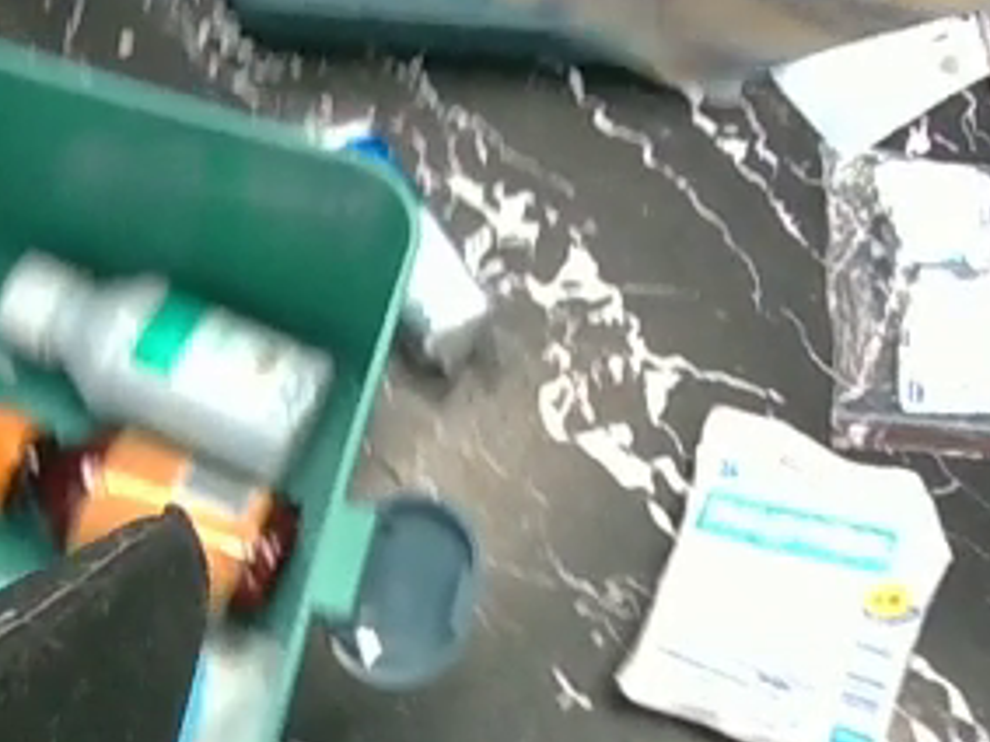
Prompt: If sunlight bounced off a mirror at the white packet at (x=806, y=565) and landed on the bottle at (x=106, y=481), which way in the frame would the reflected light travel, right or left?
Response: left

Prompt: Trimming the picture from its right side, which would disappear sooner: the white packet at (x=806, y=565) or the bottle at (x=106, y=481)?
Response: the white packet

